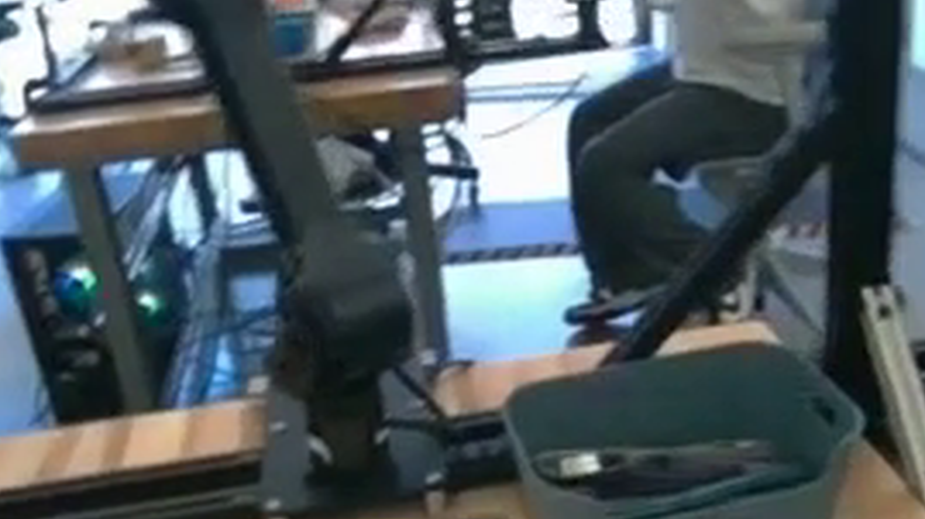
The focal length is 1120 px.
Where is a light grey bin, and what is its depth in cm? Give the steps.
Location: (734, 390)
Endpoints: (524, 498), (862, 418)
Apparent span = √((862 - 524)² + (498 - 418)²) = 347 px
Physical span ≈ 21.3 cm
Depth = focal length · physical span / apparent span = 1120 · 21.3 / 347 = 68.7 cm
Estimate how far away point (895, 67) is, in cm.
68.9
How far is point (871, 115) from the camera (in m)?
0.70
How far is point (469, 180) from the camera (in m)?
3.55
